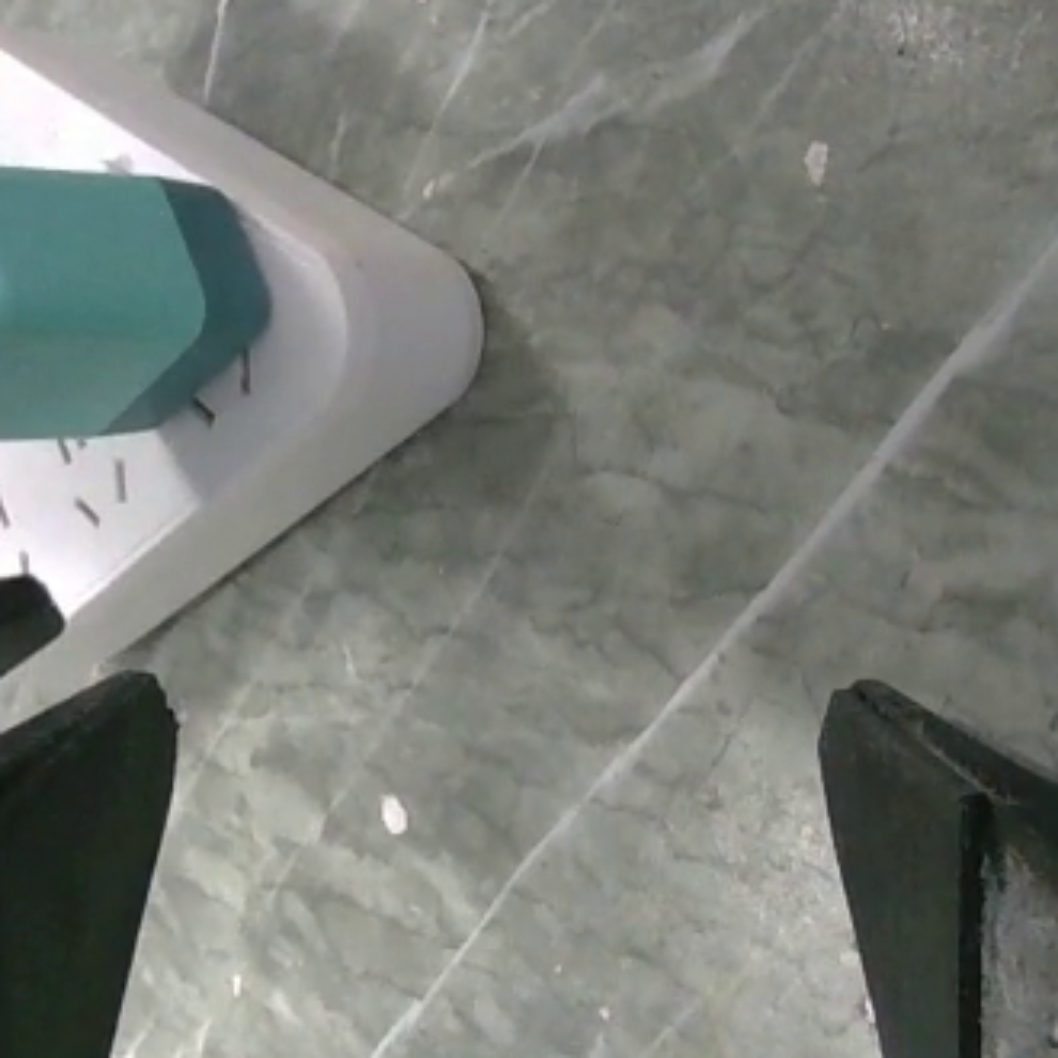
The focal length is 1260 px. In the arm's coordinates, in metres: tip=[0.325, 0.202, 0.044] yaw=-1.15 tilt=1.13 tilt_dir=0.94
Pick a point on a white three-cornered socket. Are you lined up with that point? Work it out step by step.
White three-cornered socket: pixel (129, 520)
Where the gripper would land if it went straight down: (711, 679)
Gap right in the image ~ -0.104 m
Gap up in the image ~ 0.024 m
Image right, in the arm's axes = (cos(yaw), sin(yaw)) = (cos(-1.15), sin(-1.15)) = (0.408, -0.913)
Image up, in the arm's axes = (-sin(yaw), cos(yaw)) = (0.913, 0.408)
Move = gap right * image right + gap up * image up = -0.104 * (0.408, -0.913) + 0.024 * (0.913, 0.408) = (-0.021, 0.105) m
Target = tip + move = (0.325, 0.202) + (-0.021, 0.105) = (0.304, 0.307) m
Length of the move = sqrt((-0.021)**2 + 0.105**2) = 0.107 m
Lined up (within 0.02 m)? 0.107 >= 0.02, so no
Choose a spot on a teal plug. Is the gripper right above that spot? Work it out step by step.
Teal plug: pixel (46, 302)
Where the gripper would land if it went straight down: (711, 679)
Gap right in the image ~ -0.051 m
Gap up in the image ~ 0.049 m
Image right, in the arm's axes = (cos(yaw), sin(yaw)) = (cos(-1.15), sin(-1.15)) = (0.408, -0.913)
Image up, in the arm's axes = (-sin(yaw), cos(yaw)) = (0.913, 0.408)
Move = gap right * image right + gap up * image up = -0.051 * (0.408, -0.913) + 0.049 * (0.913, 0.408) = (0.024, 0.067) m
Target = tip + move = (0.325, 0.202) + (0.024, 0.067) = (0.349, 0.269) m
Length of the move = sqrt(0.024**2 + 0.067**2) = 0.071 m
Lined up (within 0.02 m)? 0.071 >= 0.02, so no
